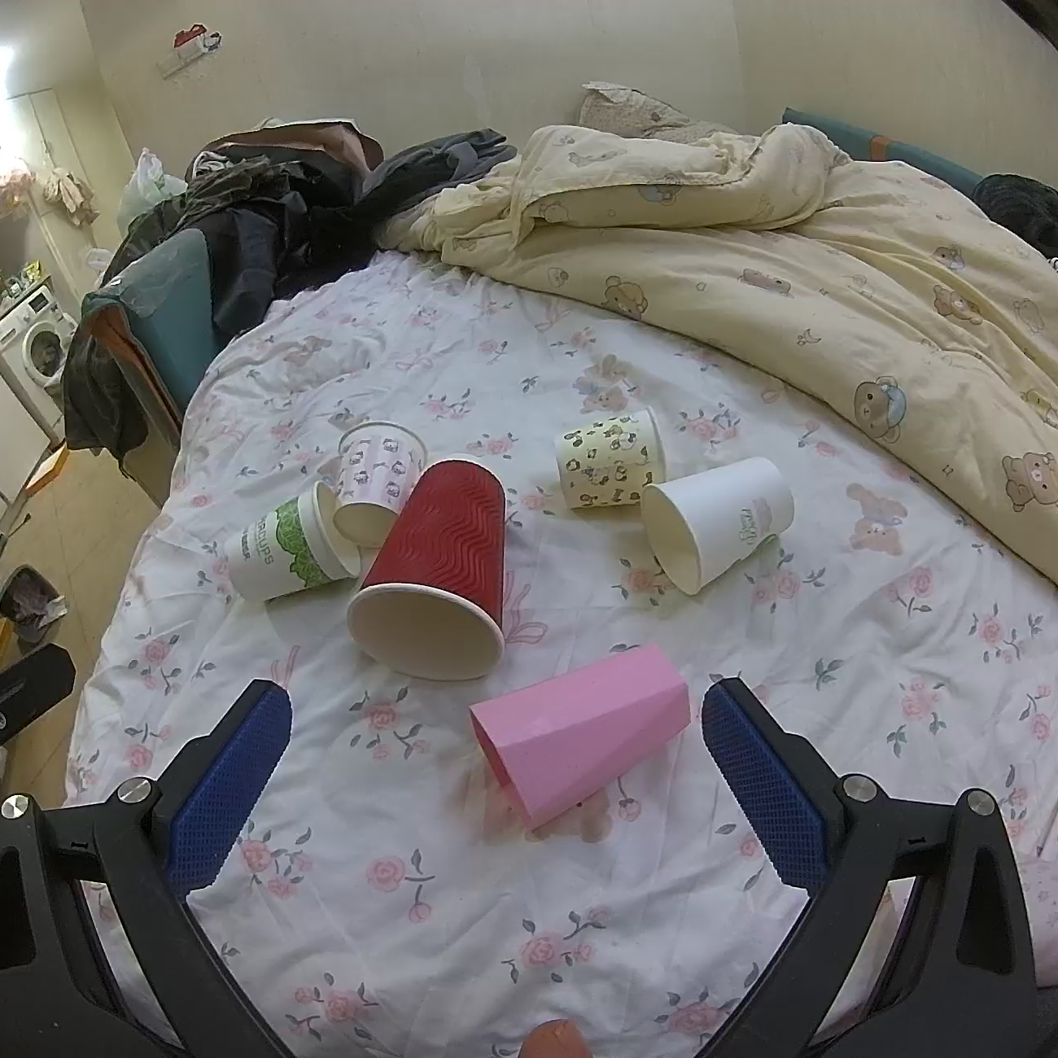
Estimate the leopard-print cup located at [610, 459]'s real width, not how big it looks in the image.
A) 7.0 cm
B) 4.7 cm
A) 7.0 cm
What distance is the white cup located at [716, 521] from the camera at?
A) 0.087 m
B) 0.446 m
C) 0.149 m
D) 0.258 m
D) 0.258 m
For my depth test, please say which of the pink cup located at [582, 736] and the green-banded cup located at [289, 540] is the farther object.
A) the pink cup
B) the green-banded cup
B) the green-banded cup
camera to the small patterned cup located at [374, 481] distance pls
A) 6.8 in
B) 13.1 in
B) 13.1 in
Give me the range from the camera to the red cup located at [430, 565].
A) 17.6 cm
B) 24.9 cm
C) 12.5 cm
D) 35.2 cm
B) 24.9 cm
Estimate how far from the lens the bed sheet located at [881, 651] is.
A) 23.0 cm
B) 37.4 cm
A) 23.0 cm
